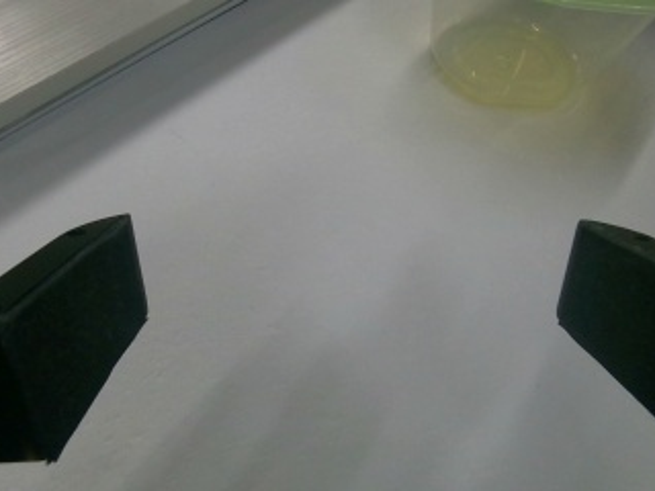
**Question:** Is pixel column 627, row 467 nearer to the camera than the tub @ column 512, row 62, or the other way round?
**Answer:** In this photo, of the tub @ column 512, row 62 and pixel column 627, row 467, the one closer to the camera is pixel column 627, row 467.

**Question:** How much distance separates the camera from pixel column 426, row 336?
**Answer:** Pixel column 426, row 336 appears at a camera distance of 5.6 inches.

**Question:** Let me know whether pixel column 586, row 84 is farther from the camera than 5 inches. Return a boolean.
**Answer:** True

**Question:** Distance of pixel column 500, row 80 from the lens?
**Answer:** The depth of pixel column 500, row 80 is 8.5 inches.

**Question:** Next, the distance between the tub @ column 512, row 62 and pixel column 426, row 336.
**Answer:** The segment joining the tub @ column 512, row 62 and pixel column 426, row 336 has a length of 6.2 inches.

